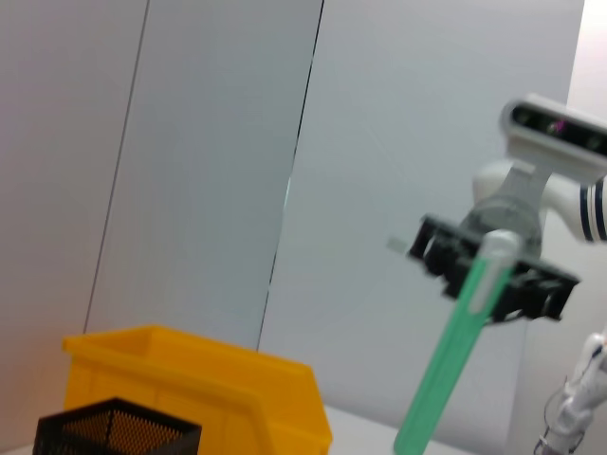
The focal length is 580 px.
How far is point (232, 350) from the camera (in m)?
0.584
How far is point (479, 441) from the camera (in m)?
0.834
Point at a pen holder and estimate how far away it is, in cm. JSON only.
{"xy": [115, 431], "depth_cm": 39.9}
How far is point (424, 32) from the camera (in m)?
0.913
